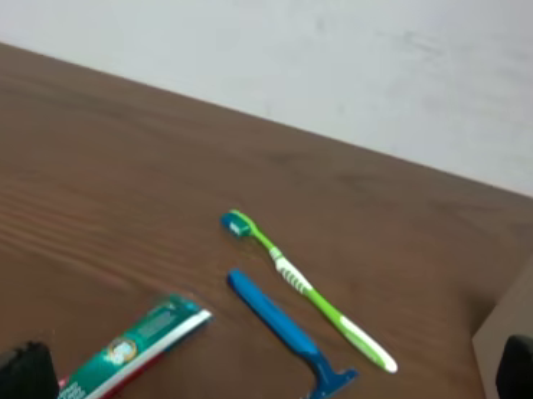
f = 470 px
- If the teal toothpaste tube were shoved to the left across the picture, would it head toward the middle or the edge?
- The edge.
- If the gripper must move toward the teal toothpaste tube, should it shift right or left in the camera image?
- Left.
